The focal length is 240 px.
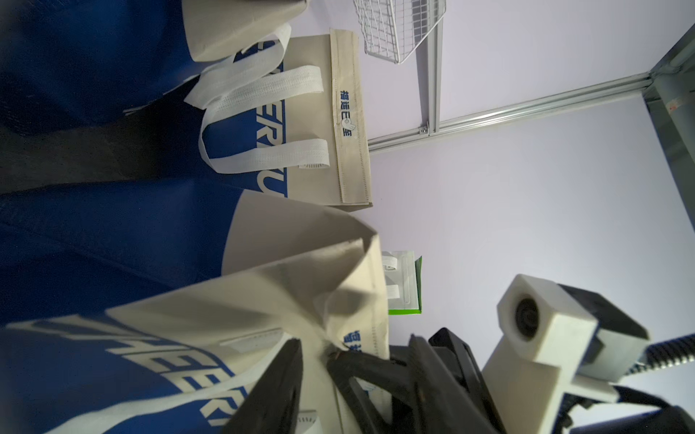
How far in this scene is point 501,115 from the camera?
2.420ft

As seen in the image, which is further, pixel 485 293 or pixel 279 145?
pixel 485 293

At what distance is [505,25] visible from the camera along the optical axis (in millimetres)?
507

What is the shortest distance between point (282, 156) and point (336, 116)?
0.251 feet

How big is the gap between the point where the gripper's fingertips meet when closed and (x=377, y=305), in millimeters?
25

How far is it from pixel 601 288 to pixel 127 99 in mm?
929

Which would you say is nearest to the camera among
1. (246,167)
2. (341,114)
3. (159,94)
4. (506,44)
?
(159,94)

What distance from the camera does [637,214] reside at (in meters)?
0.614

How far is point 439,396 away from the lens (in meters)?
0.067

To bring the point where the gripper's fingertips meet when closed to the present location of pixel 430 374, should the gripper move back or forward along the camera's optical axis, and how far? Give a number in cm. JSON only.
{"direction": "back", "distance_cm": 2.1}

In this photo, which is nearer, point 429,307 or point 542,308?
point 542,308

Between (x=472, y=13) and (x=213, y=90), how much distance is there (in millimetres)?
532

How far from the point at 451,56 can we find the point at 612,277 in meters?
0.642

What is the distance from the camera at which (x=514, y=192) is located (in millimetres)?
706

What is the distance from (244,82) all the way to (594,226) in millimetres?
855

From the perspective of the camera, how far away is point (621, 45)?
22.17 inches

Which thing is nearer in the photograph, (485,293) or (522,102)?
(485,293)

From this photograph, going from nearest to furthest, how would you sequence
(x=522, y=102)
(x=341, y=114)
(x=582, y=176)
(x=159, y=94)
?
(x=159, y=94)
(x=341, y=114)
(x=582, y=176)
(x=522, y=102)

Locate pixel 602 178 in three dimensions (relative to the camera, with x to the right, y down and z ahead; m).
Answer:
(0.675, -0.089, 0.651)

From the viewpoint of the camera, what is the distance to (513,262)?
0.671 meters

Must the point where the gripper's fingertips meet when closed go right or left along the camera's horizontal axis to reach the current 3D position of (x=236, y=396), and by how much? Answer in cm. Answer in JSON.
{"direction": "left", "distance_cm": 5.9}

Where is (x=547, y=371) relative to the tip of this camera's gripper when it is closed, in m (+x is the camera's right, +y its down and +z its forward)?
(0.086, 0.015, 0.012)

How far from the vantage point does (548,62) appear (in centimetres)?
59.4

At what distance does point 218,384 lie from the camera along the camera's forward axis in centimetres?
11.9

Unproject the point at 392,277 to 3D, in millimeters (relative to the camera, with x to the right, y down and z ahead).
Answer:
(88, 127, 516)

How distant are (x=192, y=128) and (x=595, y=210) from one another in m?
0.902

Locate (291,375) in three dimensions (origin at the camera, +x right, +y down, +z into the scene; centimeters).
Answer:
(-1.9, 4.9, 7.8)
